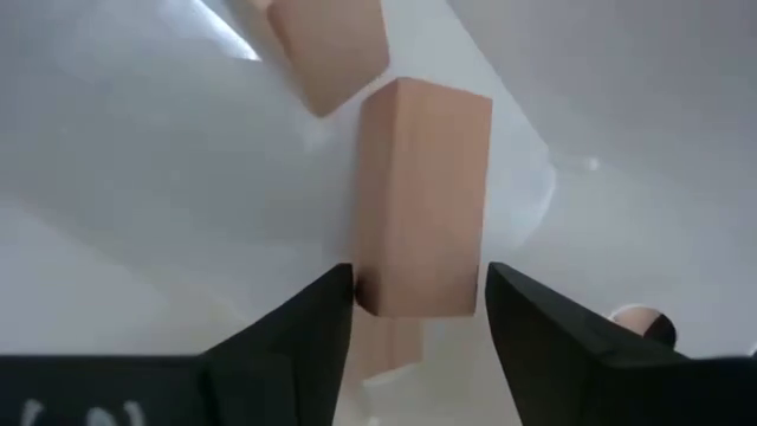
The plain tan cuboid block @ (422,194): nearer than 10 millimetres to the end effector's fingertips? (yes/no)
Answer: no
